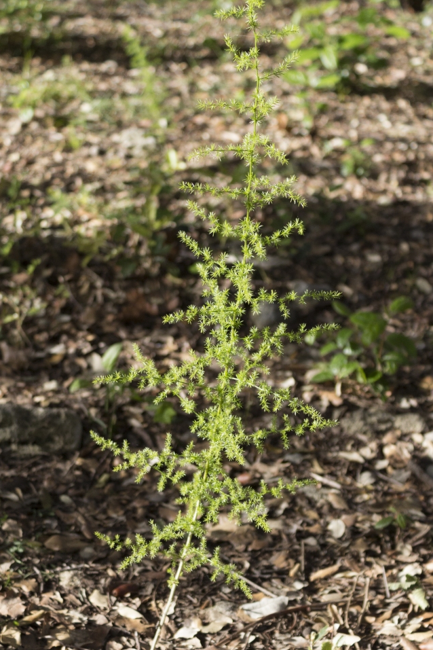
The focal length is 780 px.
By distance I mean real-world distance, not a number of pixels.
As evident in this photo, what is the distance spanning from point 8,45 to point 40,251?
2598mm

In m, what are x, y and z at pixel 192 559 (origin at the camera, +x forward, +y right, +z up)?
(2.13, -0.07, -0.65)

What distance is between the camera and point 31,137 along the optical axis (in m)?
4.88

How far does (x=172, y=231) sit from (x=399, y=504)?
185 cm

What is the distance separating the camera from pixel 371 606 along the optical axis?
8.25ft

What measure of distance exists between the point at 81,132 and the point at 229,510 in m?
2.91

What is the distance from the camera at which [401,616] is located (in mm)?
2483

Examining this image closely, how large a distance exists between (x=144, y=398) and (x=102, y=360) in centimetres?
27

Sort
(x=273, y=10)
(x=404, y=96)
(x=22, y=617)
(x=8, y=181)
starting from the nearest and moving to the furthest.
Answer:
1. (x=22, y=617)
2. (x=8, y=181)
3. (x=404, y=96)
4. (x=273, y=10)

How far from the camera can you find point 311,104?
5332mm

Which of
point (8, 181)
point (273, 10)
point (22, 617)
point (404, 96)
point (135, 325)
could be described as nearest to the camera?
point (22, 617)

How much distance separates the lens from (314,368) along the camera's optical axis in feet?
11.5

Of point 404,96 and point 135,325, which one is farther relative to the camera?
point 404,96

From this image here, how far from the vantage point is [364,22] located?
580 centimetres

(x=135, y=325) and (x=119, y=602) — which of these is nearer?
(x=119, y=602)

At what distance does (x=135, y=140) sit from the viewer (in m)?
4.87

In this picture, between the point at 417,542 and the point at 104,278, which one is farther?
the point at 104,278

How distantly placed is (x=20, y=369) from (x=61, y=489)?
0.74m

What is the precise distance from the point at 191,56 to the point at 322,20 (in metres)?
1.28

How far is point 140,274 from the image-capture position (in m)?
3.86

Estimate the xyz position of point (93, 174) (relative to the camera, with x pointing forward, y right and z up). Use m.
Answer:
(4.55, -0.72, 0.88)

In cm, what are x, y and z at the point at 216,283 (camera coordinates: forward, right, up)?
(189, 0, 10)

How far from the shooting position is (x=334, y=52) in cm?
549
